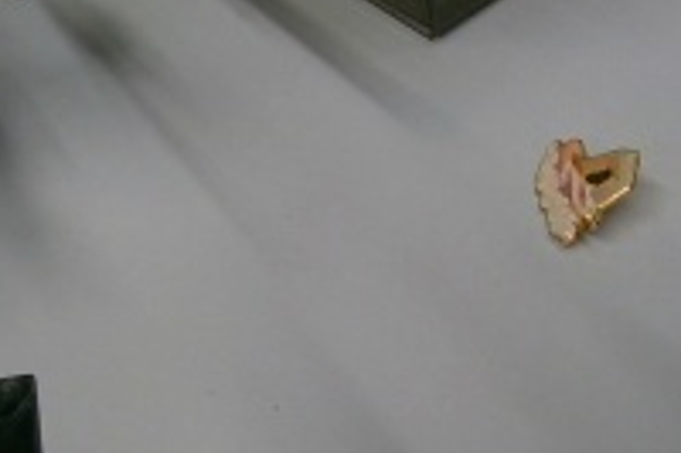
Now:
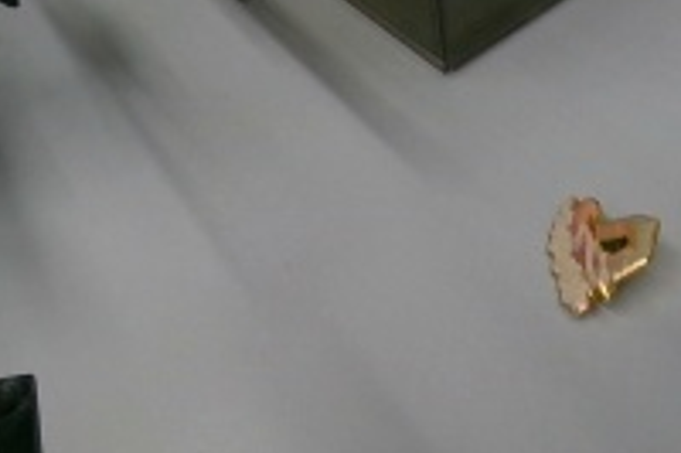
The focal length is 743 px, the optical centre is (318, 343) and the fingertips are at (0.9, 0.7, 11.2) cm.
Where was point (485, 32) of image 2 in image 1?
[468, 2]
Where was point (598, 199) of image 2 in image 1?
[581, 139]
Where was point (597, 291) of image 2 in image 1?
[584, 219]
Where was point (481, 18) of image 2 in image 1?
out of view
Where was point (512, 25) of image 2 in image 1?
out of view
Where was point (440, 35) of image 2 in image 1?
[427, 3]
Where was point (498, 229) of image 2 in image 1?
[489, 175]
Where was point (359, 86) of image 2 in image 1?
[350, 55]
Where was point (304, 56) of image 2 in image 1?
[295, 29]
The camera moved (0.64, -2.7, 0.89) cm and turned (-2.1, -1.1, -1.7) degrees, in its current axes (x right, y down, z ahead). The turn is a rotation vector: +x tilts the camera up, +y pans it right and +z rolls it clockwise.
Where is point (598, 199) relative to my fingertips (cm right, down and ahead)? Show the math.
In image 1: (581, 139)
Lens distortion: small
With the camera's turn undone = (581, 139) rotated by (2.1, 1.1, 1.7) degrees = (607, 116)
Parallax in y = 116 - 199 = -83 px
Pixels from centre = 116 - 343 = -227 px
Depth = (focal length * move down - pixels from centre * move ahead) / parallax = (743 * (-2.7) - (-227) * 0.89) / (-83) = (-2006.1 - (-202.03)) / (-83) = -1804.07 / (-83) = 21.7 cm
Right of the camera = (x - centre x) * depth / focal length = (598 - 318) * 21.7 / 743 = 8.2 cm
Down from the camera = (y - centre y) * depth / focal length = (199 - 343) * 21.7 / 743 = -4.2 cm
Offset = (right, down, depth) - fingertips = (8.2, -4.2, 21.7) - (0.9, 0.7, 11.2) = (7.3, -4.9, 10.5) cm
Would the fingertips close on that exact spot? no
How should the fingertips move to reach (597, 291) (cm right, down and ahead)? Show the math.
In image 1: (584, 219)
Lens distortion: small
With the camera's turn undone = (584, 219) rotated by (2.1, 1.1, 1.7) degrees = (606, 198)
Parallax in y = 198 - 291 = -93 px
Pixels from centre = 198 - 343 = -145 px
Depth = (focal length * move down - pixels from centre * move ahead) / parallax = (743 * (-2.7) - (-145) * 0.89) / (-93) = (-2006.1 - (-129.05)) / (-93) = -1877.05 / (-93) = 20.2 cm
Right of the camera = (x - centre x) * depth / focal length = (597 - 318) * 20.2 / 743 = 7.6 cm
Down from the camera = (y - centre y) * depth / focal length = (291 - 343) * 20.2 / 743 = -1.4 cm
Offset = (right, down, depth) - fingertips = (7.6, -1.4, 20.2) - (0.9, 0.7, 11.2) = (6.7, -2.1, 9.0) cm
Would the fingertips close on that exact spot? no
